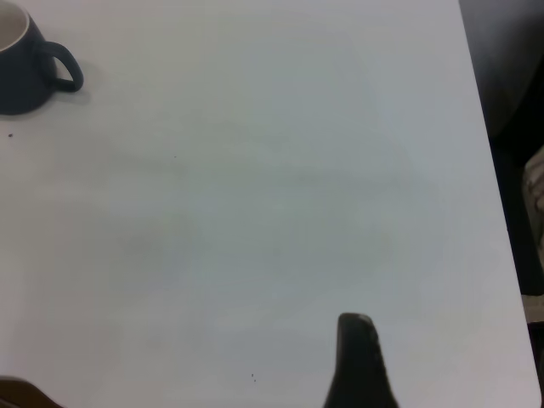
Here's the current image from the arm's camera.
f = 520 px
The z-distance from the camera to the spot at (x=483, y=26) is 36 inches.
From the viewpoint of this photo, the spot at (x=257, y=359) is 18 inches away.
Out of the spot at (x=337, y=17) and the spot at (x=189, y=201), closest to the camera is the spot at (x=189, y=201).
